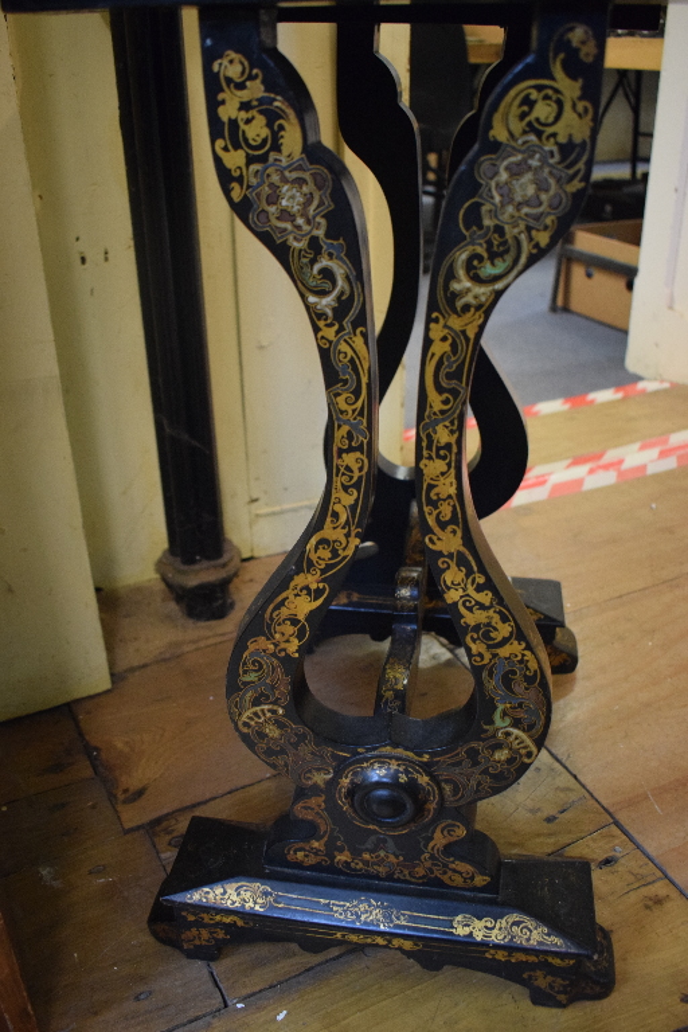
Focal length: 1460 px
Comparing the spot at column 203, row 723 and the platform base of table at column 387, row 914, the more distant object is the spot at column 203, row 723.
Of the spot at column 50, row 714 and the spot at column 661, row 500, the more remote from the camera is the spot at column 661, row 500.
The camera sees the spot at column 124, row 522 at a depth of 143cm.
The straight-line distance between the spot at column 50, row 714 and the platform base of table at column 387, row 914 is 39cm.
